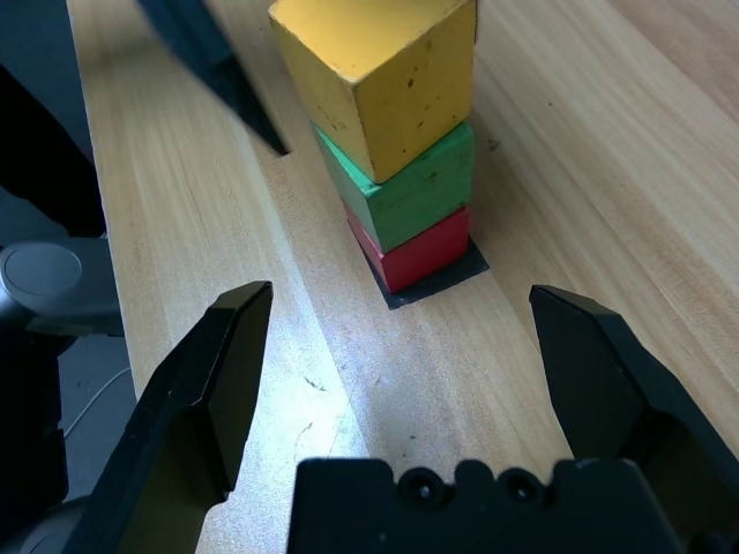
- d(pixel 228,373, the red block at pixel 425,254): 0.12 metres
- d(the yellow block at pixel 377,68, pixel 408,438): 0.13 metres
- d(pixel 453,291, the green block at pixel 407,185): 0.07 metres
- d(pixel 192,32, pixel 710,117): 0.23 metres
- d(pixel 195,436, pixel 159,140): 0.24 metres
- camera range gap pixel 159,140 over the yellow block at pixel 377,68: 0.17 metres
